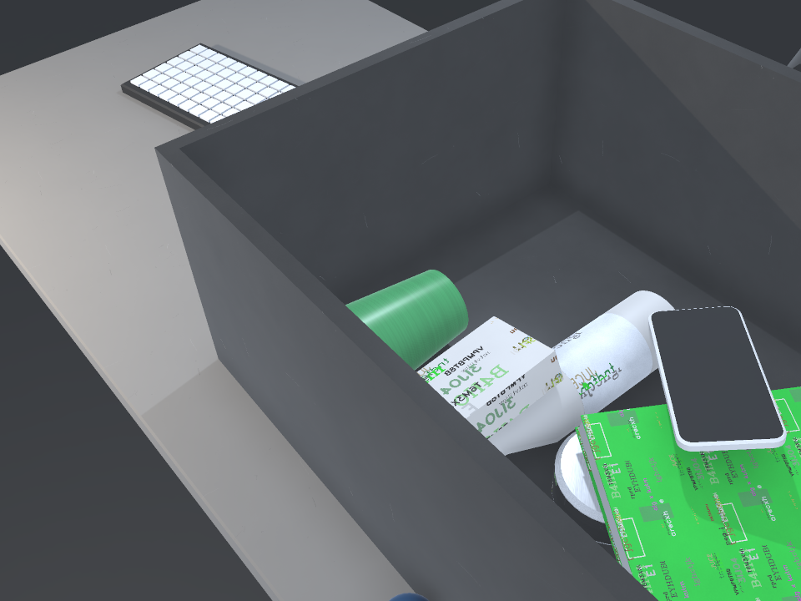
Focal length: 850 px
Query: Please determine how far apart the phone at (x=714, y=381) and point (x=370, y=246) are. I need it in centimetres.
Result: 31.8
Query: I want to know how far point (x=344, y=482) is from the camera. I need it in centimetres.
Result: 59.4
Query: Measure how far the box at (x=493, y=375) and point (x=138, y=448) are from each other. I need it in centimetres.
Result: 111.4
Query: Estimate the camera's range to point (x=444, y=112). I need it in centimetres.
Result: 72.8
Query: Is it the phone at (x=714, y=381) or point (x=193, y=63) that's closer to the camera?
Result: phone at (x=714, y=381)
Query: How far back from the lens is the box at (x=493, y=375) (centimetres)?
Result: 59.9
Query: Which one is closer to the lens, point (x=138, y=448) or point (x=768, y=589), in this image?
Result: point (x=768, y=589)
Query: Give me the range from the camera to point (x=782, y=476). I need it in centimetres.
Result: 57.0
